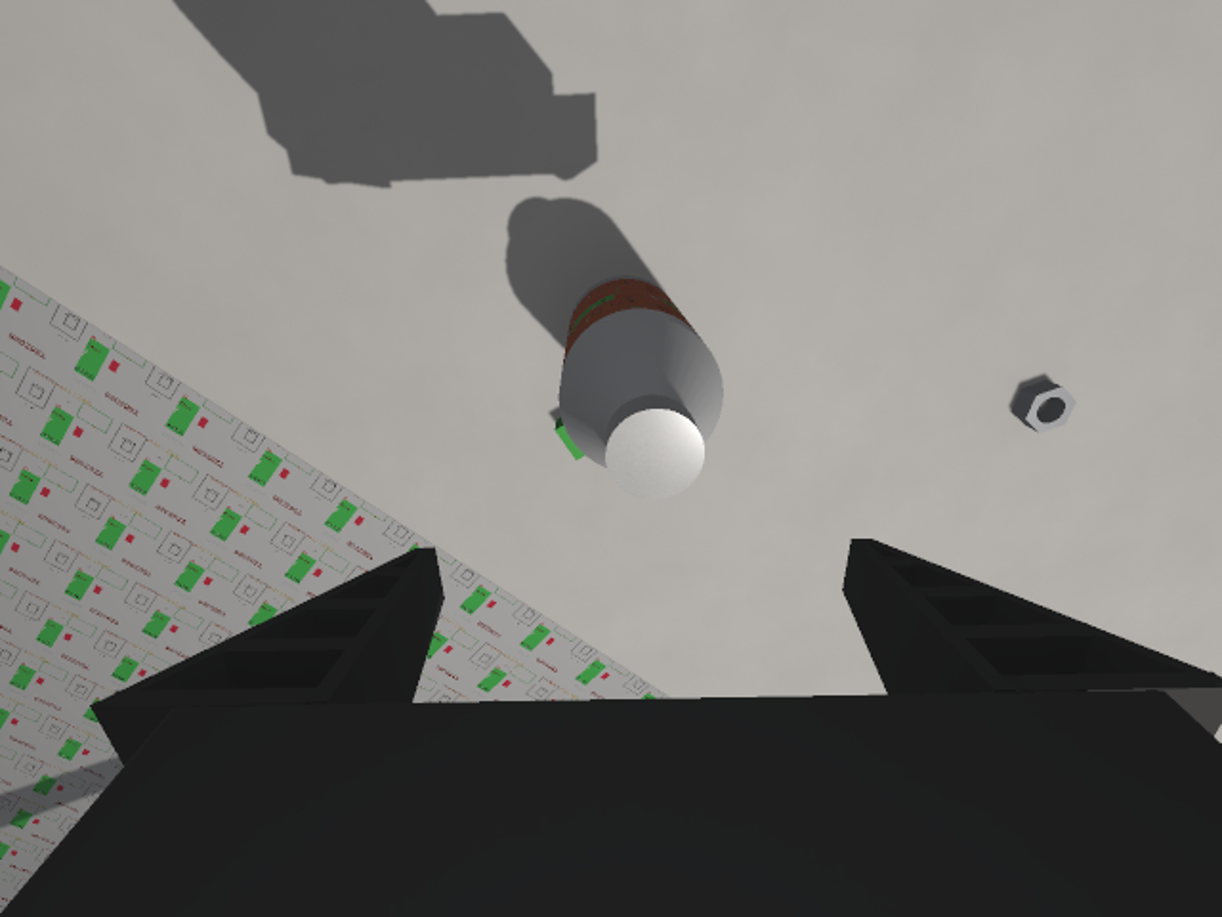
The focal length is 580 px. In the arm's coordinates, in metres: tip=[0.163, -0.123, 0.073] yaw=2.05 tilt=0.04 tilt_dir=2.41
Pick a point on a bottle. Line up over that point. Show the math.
Bottle: pixel (642, 369)
Going straight down, the gripper lands at: (624, 440)
Error right in the image ≈ 0.008 m
Error up in the image ≈ 0.014 m
Image right, in the arm's axes = (cos(yaw), sin(yaw)) = (cos(2.05), sin(2.05)) = (-0.461, 0.887)
Image up, in the arm's axes = (-sin(yaw), cos(yaw)) = (-0.887, -0.461)
Move = error right · image right + error up · image up = 0.008 · (-0.461, 0.887) + 0.014 · (-0.887, -0.461) = (-0.016, 0.001) m
Target = tip + move = (0.163, -0.123) + (-0.016, 0.001) = (0.147, -0.122) m
Distance to move = √((-0.016)² + 0.001²) = 0.016 m
Lined up before moving (within 0.02 m)? 0.016 < 0.02, so yes
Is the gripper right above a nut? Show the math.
Nut: pixel (1051, 413)
Going straight down, the gripper lands at: (624, 440)
Error right in the image ≈ 0.267 m
Error up in the image ≈ -0.061 m (measured in the arm's xy plane; from this camera angle, the point appears above the landing spot)
Image right, in the arm's axes = (cos(yaw), sin(yaw)) = (cos(2.05), sin(2.05)) = (-0.461, 0.887)
Image up, in the arm's axes = (-sin(yaw), cos(yaw)) = (-0.887, -0.461)
Move = error right · image right + error up · image up = 0.267 · (-0.461, 0.887) + (-0.061) · (-0.887, -0.461) = (-0.069, 0.265) m
Target = tip + move = (0.163, -0.123) + (-0.069, 0.265) = (0.094, 0.142) m
Distance to move = √((-0.069)² + 0.265²) = 0.274 m
Lined up (within 0.02 m)? 0.274 ≥ 0.02, so no
